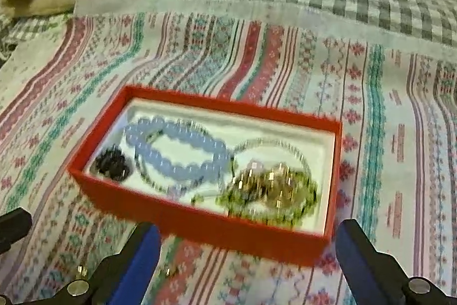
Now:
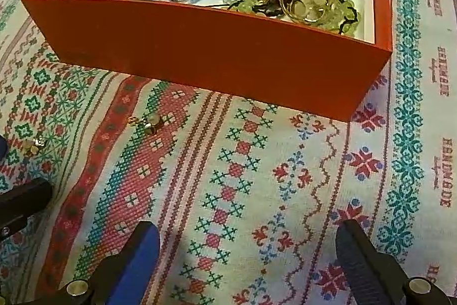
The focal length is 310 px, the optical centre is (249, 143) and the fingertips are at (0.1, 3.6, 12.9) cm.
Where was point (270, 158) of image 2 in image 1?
[252, 299]
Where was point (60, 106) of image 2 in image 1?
[99, 247]
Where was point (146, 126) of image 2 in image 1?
[166, 273]
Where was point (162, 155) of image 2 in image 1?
[179, 294]
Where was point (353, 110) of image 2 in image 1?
[316, 259]
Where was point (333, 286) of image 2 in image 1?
out of view
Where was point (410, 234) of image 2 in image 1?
out of view
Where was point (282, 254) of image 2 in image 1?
out of view
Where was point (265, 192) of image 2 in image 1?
out of view
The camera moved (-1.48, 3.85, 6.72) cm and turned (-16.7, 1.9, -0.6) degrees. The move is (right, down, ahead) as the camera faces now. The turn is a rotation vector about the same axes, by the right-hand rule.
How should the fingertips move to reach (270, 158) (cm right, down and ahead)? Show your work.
Same point in image 1: (252, 299)
Lens distortion: too large to triangulate
Estimated depth ≈ 14.6 cm
Right of the camera = (x - centre x) × depth / focal length = (270 - 249) × 14.6 / 310 = 1.0 cm
Down from the camera = (y - centre y) × depth / focal length = (158 - 143) × 14.6 / 310 = 0.7 cm
From the fingertips = (right, down, depth) - fingertips = (1.0, 0.7, 14.6) - (0.1, 3.6, 12.9) = (0.9, -2.9, 1.7) cm
Would the fingertips close on that exact spot? no
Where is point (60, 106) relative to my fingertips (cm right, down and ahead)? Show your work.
Same point in image 1: (99, 247)
Lens distortion: too large to triangulate
Estimated depth ≈ 15.6 cm
Right of the camera ≈ -11.1 cm
Down from the camera ≈ -2.2 cm
From the fingertips = (right, down, depth) - fingertips = (-11.1, -2.2, 15.6) - (0.1, 3.6, 12.9) = (-11.2, -5.8, 2.7) cm
Would the fingertips close on that exact spot? no
